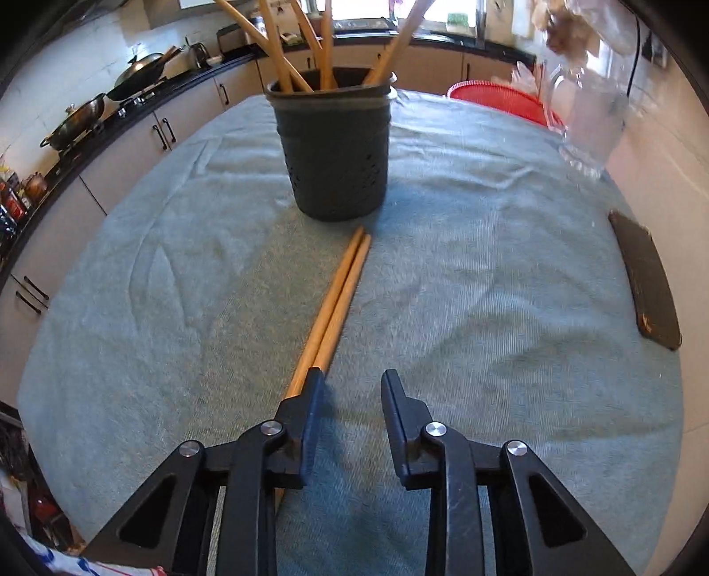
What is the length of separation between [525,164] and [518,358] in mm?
240

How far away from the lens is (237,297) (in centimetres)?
16.6

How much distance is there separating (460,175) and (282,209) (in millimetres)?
163

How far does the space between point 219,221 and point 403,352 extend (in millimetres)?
184

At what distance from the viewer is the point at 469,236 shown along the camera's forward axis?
17.9cm

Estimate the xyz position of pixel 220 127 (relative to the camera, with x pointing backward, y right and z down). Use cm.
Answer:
(-33.8, -21.2, -29.3)

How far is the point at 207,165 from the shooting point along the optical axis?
268mm

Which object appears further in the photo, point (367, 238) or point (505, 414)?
point (367, 238)

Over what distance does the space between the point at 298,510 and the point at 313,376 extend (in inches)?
2.72

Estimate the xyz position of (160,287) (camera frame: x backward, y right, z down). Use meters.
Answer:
(-0.177, -0.150, -0.015)

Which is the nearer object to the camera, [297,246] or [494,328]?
[494,328]

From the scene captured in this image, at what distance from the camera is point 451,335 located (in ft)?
0.469

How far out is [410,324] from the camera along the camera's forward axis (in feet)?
0.487

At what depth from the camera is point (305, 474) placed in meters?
0.065

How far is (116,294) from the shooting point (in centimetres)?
17.8

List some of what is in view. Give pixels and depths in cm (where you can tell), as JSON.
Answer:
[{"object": "clear glass jar", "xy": [590, 111]}, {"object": "teal cloth-covered table", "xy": [488, 275], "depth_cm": 16.1}, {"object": "dark perforated utensil holder", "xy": [336, 146], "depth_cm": 13.8}, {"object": "dark flat board", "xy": [647, 279]}, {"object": "red basket", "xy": [501, 100], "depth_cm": 55.0}]

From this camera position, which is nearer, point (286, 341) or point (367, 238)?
point (286, 341)

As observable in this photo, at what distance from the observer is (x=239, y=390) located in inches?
5.32
